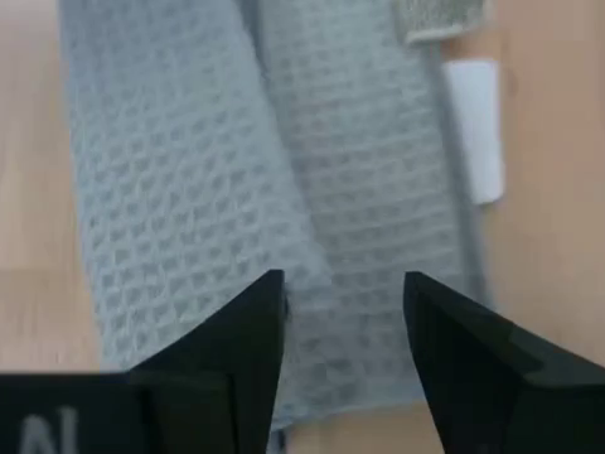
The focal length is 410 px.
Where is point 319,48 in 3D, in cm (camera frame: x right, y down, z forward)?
(0.6, -6.2, 14.3)

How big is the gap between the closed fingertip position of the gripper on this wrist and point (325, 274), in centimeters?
1.2

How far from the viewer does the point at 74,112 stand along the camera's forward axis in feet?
0.47

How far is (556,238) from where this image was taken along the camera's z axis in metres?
0.12

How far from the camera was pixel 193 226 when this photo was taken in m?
0.13

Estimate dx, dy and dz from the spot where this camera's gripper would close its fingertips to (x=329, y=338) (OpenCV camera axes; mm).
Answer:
(-5, 12, 5)

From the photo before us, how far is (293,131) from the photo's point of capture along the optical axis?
13.7 cm

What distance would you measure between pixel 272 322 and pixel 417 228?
5.9 cm

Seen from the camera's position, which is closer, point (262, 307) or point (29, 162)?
point (262, 307)

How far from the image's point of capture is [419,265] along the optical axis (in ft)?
0.40

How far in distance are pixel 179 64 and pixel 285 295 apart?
0.290ft

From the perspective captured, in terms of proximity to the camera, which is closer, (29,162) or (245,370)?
(245,370)

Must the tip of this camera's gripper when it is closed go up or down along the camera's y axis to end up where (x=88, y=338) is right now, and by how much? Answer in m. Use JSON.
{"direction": "down", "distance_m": 0.022}

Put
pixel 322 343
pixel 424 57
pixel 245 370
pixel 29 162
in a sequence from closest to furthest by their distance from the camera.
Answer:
1. pixel 245 370
2. pixel 322 343
3. pixel 424 57
4. pixel 29 162

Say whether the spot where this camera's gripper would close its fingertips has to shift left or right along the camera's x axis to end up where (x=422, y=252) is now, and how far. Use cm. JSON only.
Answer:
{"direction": "right", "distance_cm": 2.4}

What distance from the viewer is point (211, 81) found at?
0.448 ft

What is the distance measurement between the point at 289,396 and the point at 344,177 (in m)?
0.07

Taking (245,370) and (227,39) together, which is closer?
(245,370)

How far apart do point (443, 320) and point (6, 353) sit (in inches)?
6.43

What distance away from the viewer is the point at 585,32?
0.13 metres

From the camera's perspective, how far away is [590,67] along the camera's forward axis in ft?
0.42

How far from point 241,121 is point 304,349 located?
7.3cm

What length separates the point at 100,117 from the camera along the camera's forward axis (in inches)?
5.53

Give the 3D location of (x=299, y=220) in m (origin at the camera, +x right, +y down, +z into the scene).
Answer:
(-0.001, -0.002, 0.121)

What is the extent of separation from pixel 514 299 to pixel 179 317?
0.10 metres

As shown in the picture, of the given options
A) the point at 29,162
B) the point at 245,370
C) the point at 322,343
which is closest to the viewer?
the point at 245,370

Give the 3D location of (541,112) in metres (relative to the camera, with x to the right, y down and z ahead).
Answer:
(0.076, -0.036, 0.129)
